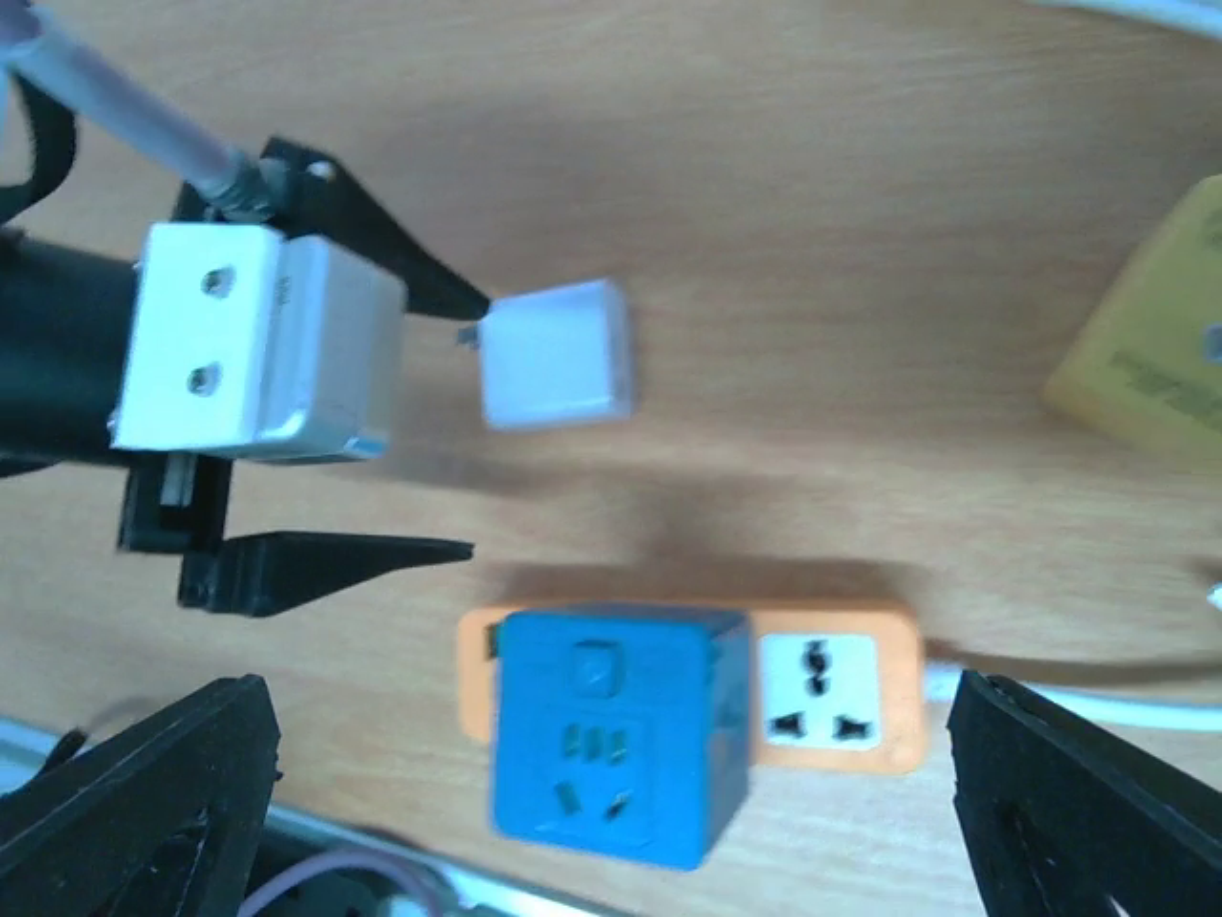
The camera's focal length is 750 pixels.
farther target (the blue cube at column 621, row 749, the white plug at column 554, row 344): The white plug
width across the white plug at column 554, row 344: 55 millimetres
